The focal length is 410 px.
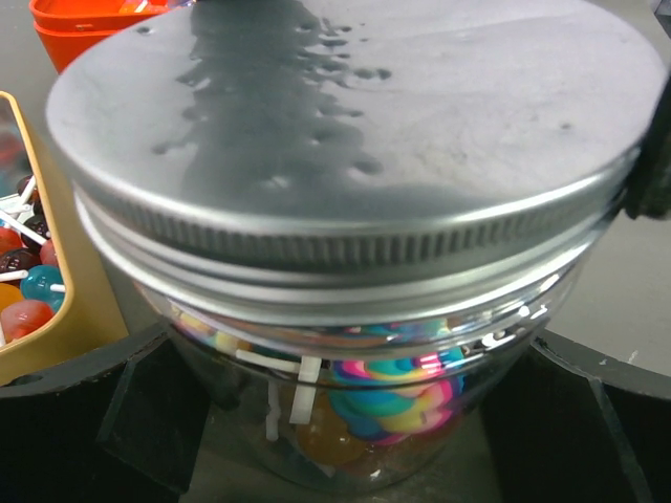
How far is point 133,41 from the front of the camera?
6.4 centimetres

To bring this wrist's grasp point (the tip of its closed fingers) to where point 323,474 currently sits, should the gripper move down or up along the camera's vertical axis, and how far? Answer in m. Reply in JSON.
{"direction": "down", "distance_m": 0.035}

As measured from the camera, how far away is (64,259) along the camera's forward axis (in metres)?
0.104

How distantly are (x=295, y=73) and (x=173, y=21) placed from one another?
3.5 cm

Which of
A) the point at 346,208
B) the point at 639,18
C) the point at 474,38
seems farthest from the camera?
the point at 639,18

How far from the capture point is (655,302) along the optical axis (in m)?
0.163

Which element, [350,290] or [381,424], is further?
[381,424]

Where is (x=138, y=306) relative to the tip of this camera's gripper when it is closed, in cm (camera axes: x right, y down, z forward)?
(-7.8, 0.2, 0.6)

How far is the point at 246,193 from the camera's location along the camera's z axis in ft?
0.112

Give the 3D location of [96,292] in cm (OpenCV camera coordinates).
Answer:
(-7.4, 1.2, 12.4)

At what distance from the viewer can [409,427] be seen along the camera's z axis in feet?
0.244

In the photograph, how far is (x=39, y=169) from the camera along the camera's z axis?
0.123 metres

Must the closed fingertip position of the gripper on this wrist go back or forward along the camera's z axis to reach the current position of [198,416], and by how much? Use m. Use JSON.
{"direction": "back", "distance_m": 0.028}

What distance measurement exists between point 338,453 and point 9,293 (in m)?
0.124

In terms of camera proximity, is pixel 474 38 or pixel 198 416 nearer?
pixel 474 38

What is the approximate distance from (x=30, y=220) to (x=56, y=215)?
5.2cm

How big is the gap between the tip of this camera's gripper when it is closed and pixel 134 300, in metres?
0.081

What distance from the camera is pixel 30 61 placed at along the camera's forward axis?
0.909 ft

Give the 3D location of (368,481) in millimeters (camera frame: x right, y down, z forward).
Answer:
(7, 59, 104)

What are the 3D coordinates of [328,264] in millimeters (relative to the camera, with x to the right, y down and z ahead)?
(-1, 1, 34)

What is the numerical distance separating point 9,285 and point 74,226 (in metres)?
0.029

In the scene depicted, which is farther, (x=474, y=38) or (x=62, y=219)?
(x=62, y=219)

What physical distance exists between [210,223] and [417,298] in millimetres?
20

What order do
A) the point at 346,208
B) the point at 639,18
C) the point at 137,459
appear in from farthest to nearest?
the point at 639,18
the point at 137,459
the point at 346,208

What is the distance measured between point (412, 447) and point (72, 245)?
11.0 centimetres

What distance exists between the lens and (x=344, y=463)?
0.091 meters

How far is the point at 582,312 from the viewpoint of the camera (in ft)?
0.523
